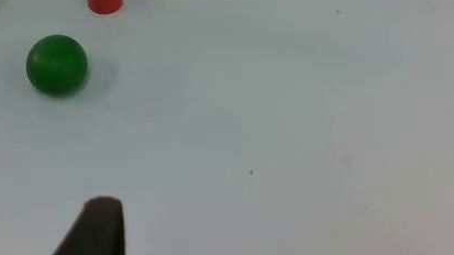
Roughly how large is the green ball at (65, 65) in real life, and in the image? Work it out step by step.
Real size ≈ 4.3 cm
Edges: (26, 65), (87, 65)
Size in pixels = 87 - 26 = 61 px
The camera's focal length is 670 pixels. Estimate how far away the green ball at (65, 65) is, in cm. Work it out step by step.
Depth = focal length * real size / size in pixels = 670 * 4.3 / 61 = 47.2 cm
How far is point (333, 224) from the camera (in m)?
0.420
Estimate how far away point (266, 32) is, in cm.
52.8
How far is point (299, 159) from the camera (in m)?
0.452
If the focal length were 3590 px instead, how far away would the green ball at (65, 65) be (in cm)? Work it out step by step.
Depth = focal length * real size / size in pixels = 3590 * 4.3 / 61 = 253.1 cm
